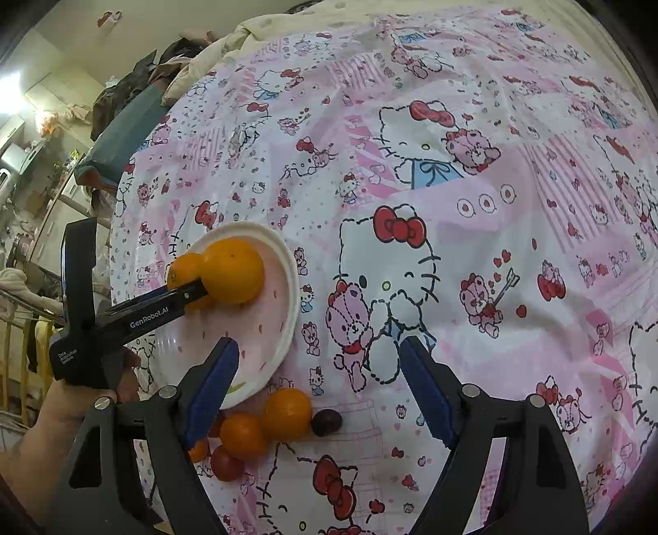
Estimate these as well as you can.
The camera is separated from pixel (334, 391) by 18 cm.
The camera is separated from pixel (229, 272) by 22 cm.
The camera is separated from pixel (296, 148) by 28 cm.
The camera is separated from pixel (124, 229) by 38 cm.
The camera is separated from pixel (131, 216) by 39 cm.
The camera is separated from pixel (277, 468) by 17 cm.
